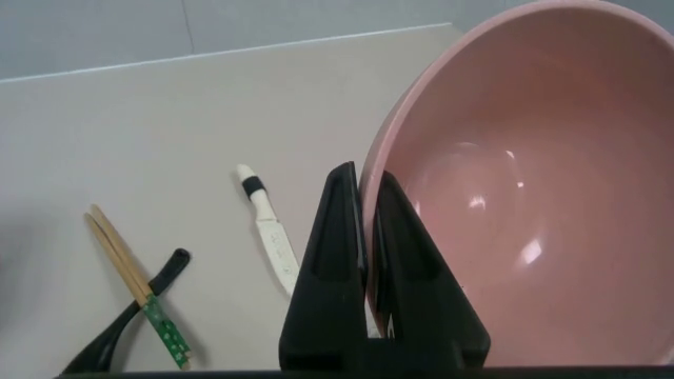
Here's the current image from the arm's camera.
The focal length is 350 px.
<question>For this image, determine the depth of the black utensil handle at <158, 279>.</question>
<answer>about 328 mm</answer>
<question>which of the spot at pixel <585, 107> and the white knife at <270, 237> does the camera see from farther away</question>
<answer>the white knife at <270, 237></answer>
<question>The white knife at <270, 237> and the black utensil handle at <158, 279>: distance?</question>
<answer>about 114 mm</answer>
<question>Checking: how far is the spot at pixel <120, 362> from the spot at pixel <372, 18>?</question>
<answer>about 778 mm</answer>
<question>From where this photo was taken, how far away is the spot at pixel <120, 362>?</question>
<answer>about 284 mm</answer>
